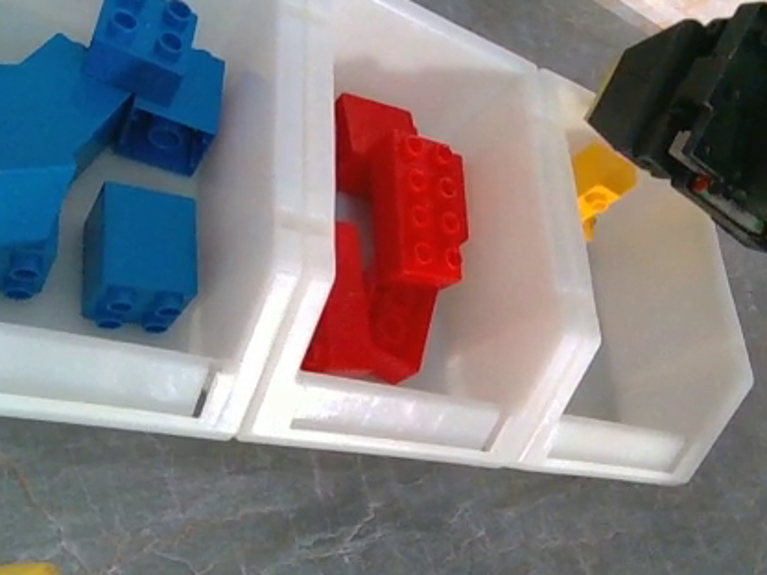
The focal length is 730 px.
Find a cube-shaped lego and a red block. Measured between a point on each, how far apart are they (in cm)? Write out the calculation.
Cube-shaped lego: at (141, 281), depth ≈ 23.7 cm
Red block: at (365, 120), depth ≈ 32.5 cm
Gap across the image ≈ 10.4 cm
Depth gap = 32.5 - 23.7 = 8.8 cm
Total distance = √(gap across the image² + depth gap²) = √(10.4² + 8.8²) = 13.6 cm
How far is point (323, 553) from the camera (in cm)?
27.8
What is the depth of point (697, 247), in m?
0.381
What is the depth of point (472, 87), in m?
0.334
